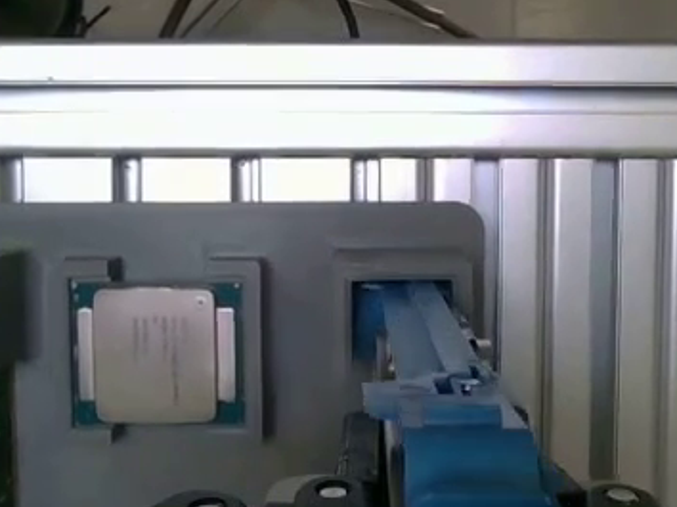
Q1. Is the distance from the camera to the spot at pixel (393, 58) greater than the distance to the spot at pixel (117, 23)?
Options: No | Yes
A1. No

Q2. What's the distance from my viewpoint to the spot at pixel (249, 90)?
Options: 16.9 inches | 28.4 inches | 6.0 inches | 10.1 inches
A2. 10.1 inches

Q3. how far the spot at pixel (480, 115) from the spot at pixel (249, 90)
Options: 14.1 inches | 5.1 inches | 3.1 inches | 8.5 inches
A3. 3.1 inches

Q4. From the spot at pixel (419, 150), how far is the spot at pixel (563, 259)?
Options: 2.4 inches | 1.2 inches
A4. 2.4 inches

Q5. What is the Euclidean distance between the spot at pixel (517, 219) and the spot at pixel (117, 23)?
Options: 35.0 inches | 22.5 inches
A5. 35.0 inches

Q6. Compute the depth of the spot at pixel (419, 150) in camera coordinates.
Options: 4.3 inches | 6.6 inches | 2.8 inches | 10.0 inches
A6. 10.0 inches

